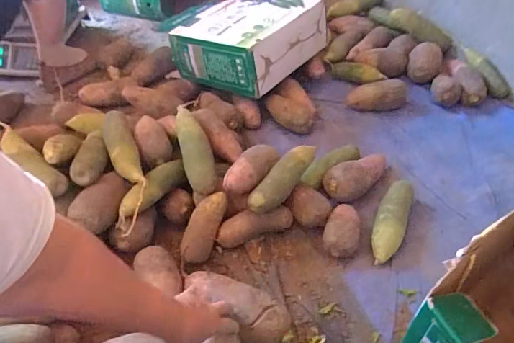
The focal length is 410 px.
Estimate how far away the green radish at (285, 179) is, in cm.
84.7
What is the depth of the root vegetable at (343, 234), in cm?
82.9
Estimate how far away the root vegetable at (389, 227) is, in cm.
85.1
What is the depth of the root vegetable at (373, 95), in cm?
110.5
